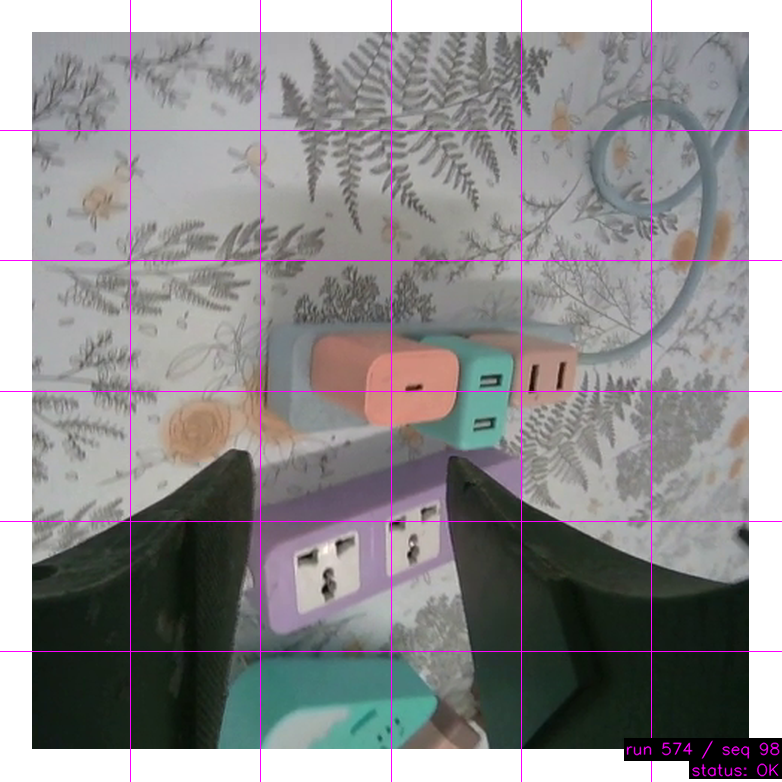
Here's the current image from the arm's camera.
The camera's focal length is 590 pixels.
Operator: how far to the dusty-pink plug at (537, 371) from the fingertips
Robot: approximately 13.0 centimetres
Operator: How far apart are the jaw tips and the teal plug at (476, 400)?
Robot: approximately 9.7 centimetres
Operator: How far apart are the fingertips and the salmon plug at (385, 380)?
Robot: approximately 6.6 centimetres
